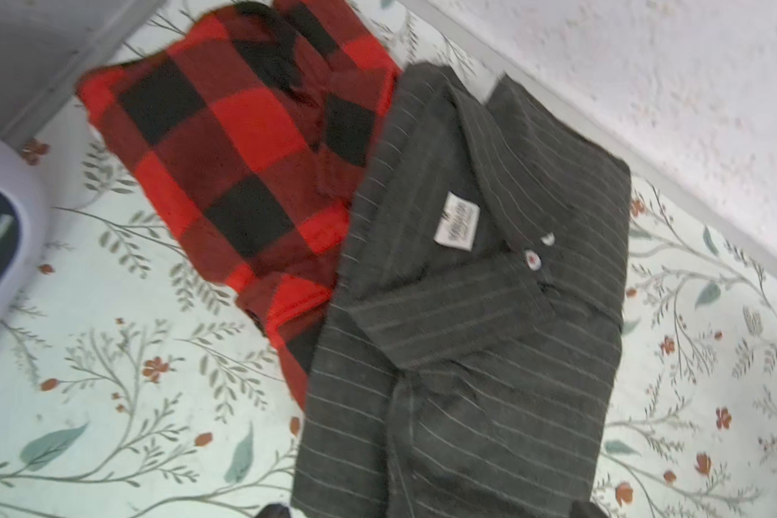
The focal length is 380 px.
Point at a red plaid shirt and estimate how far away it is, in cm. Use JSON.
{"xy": [227, 149], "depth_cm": 21.7}
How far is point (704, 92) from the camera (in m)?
0.279
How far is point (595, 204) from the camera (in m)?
0.255
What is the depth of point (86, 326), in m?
0.215
